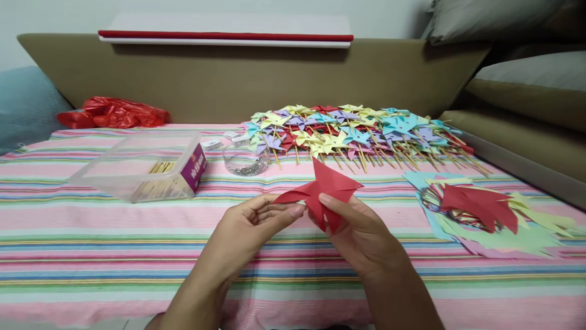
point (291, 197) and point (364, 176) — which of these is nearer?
point (291, 197)

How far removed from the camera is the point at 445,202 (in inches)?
13.36

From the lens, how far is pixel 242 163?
44.3 cm

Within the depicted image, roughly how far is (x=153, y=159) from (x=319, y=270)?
1.689ft

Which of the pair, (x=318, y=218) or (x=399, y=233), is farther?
(x=399, y=233)

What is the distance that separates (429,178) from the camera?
43.8 centimetres

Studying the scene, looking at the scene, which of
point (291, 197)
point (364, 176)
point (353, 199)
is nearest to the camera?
point (291, 197)

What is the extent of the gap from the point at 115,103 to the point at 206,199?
0.695m

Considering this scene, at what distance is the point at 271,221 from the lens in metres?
0.167

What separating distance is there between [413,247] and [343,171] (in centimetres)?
23.8

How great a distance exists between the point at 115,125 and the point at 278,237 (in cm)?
82.7

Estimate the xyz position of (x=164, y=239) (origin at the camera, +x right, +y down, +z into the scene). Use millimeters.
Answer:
(-220, 168, 254)

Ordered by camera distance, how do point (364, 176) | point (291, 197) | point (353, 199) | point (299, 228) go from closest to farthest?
point (291, 197)
point (353, 199)
point (299, 228)
point (364, 176)

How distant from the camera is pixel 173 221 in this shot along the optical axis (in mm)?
282

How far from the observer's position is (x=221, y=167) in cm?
42.4

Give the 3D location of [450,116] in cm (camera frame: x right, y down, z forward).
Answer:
(53.7, -22.1, 59.3)

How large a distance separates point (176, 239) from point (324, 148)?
431 millimetres

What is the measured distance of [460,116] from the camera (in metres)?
0.581

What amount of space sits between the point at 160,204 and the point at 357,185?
0.385 meters

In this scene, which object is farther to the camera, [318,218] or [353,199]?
[353,199]

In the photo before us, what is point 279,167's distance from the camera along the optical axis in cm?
44.8

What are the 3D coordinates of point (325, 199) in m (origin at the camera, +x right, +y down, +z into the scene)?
(0.040, 0.056, 0.199)

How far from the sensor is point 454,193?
350mm
